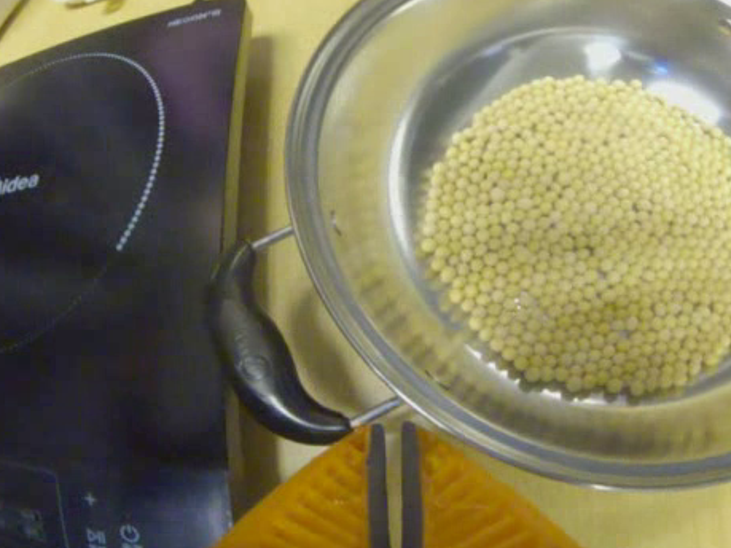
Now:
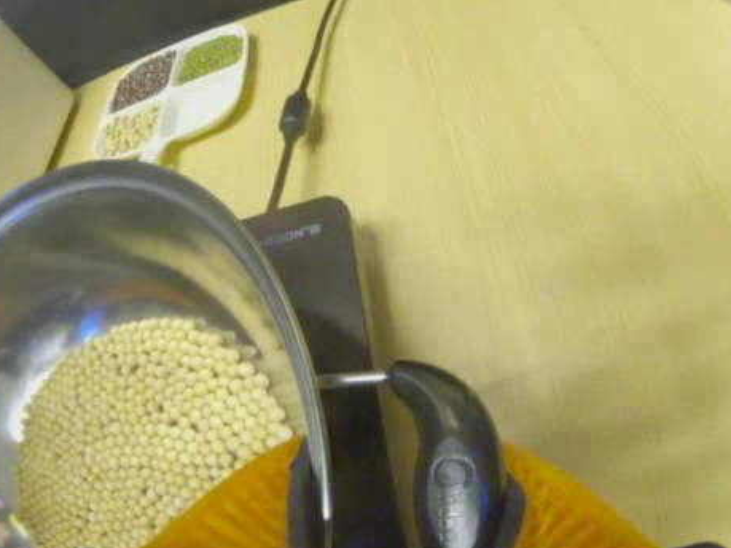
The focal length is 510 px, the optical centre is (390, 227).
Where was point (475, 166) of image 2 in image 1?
hidden
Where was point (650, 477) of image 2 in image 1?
[483, 250]
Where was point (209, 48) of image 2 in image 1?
out of view
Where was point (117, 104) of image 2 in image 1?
out of view
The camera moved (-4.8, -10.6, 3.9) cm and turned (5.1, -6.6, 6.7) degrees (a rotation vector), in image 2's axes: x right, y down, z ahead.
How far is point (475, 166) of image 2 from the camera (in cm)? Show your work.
In image 1: hidden, so can't triangulate
Estimated depth ≈ 31.1 cm
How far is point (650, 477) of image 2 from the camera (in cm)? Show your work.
In image 1: (483, 250)
Lens distortion: too large to triangulate
Estimated depth ≈ 19.0 cm
